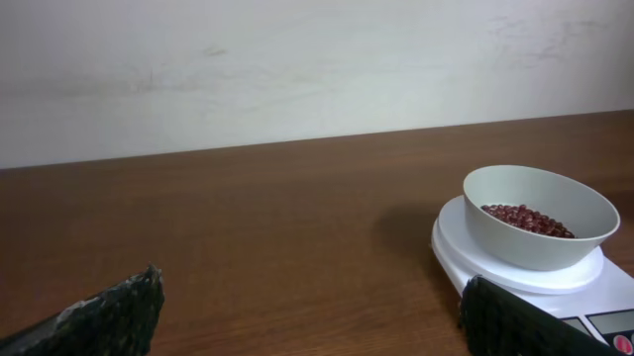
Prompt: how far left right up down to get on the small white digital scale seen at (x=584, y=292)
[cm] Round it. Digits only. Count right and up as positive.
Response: 23, -14

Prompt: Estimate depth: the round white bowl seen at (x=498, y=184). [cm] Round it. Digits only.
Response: 34

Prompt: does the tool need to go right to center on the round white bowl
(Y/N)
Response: Y

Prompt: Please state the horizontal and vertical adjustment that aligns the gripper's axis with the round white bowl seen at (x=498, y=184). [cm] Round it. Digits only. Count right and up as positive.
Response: 19, -8

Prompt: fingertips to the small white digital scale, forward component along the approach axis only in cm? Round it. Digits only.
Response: 13

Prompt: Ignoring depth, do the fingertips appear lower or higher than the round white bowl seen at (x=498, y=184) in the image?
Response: lower

